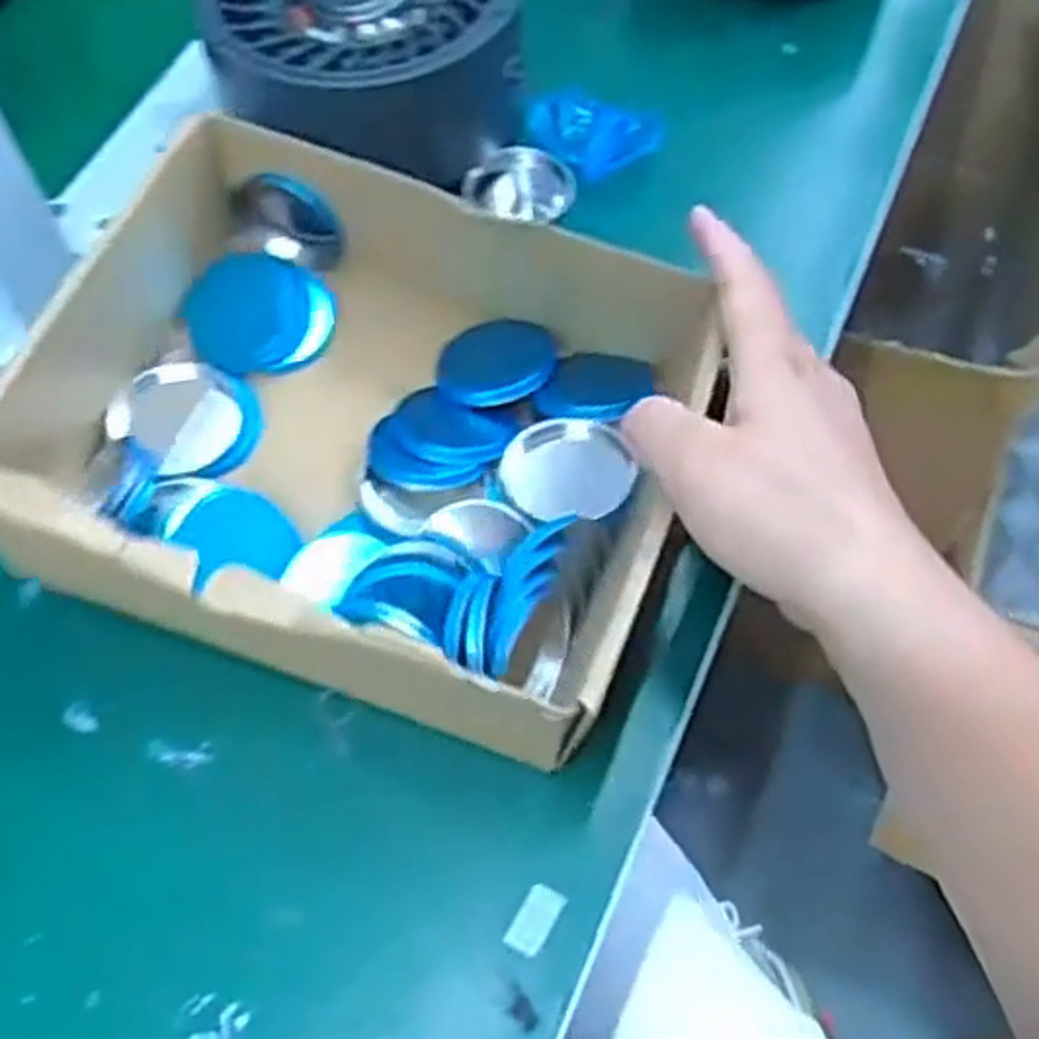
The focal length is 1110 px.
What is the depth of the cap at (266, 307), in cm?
43.3
